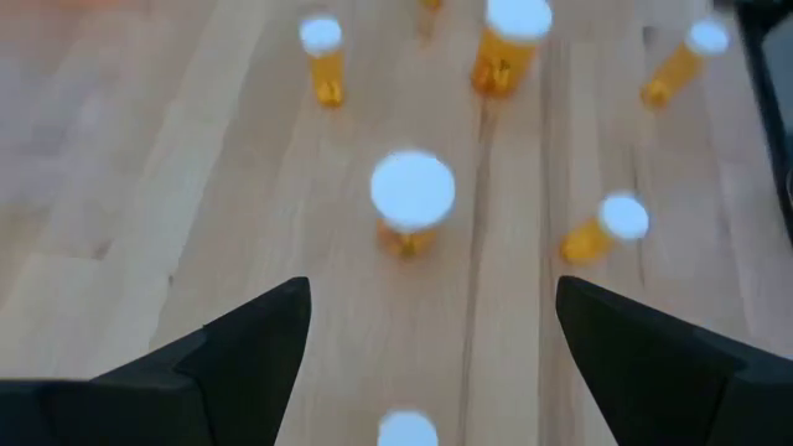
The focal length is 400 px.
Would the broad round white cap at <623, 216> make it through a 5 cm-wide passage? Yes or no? Yes.
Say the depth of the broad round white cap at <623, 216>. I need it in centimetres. About 22 cm.
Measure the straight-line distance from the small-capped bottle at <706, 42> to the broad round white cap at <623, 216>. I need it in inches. About 6 in.
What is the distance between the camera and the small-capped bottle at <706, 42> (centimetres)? About 27 cm.
